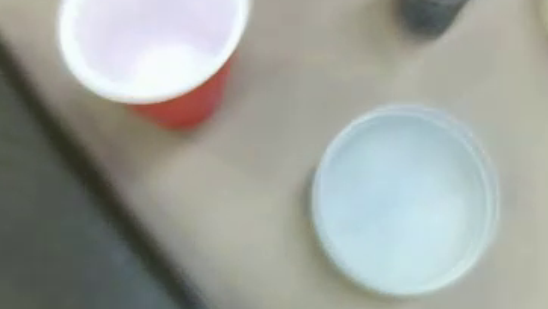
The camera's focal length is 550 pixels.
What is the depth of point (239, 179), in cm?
34.1
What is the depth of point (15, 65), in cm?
32.3
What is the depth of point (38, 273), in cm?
31.2
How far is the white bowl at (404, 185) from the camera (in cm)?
33.6
